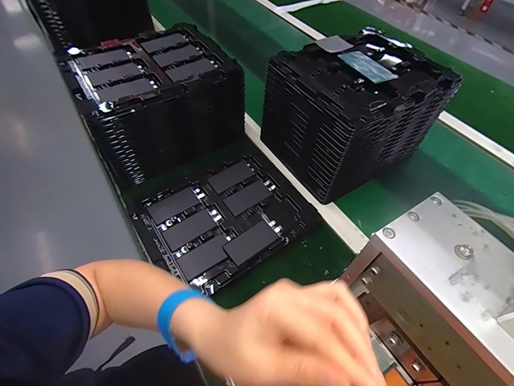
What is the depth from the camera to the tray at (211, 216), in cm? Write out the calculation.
Edges: (148, 258), (280, 173)
Real span parallel to the image plane: about 27.6 cm
Span in the image = sqrt((280 - 148)^2 + (258 - 173)^2) = 157 px
Focal length: about 280 px
Distance from the camera = focal length * real span / span in the image = 280 * 27.6 / 157 = 49.2 cm
